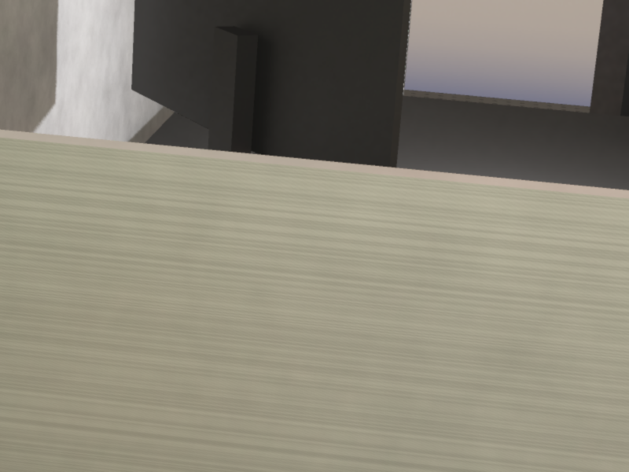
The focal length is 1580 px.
### Calculate the distance from the monitor located at [279, 73] to the spot at pixel [378, 35]. Reply in plain English.
The distance from the monitor located at [279, 73] to the spot at pixel [378, 35] is 0.20 m.

### Find the depth of the spot at pixel [193, 17]. Reply in plain English.
Looking through the camera, the spot at pixel [193, 17] is about 1.84 m away.

### Where along the depth axis is the monitor located at [279, 73], counting from the camera? Reply in plain English.
The image puts the monitor located at [279, 73] at a depth of 1.67 m.

### What distance is there between the spot at pixel [163, 108] and the spot at pixel [214, 21]? Reply in plain English.
Going straight from the spot at pixel [163, 108] to the spot at pixel [214, 21] covers 0.95 m.

### Please tell me the depth of the spot at pixel [128, 28] as seen from the camera. Reply in plain English.
The spot at pixel [128, 28] has a depth from the camera of 2.39 m.

### In this image, is the spot at pixel [378, 35] over 0.89 m away from the camera? Write 1 for yes and 0 for no.
1

### Tell me which of the spot at pixel [163, 108] and the spot at pixel [303, 101] sits nearer to the lens. Reply in plain English.
For the spot at pixel [163, 108] versus the spot at pixel [303, 101], closer to the camera is the spot at pixel [303, 101].

### I want to know how far the spot at pixel [214, 21] is from the camera. Reply in plain English.
From the viewpoint of this photo, the spot at pixel [214, 21] is 1.79 m away.

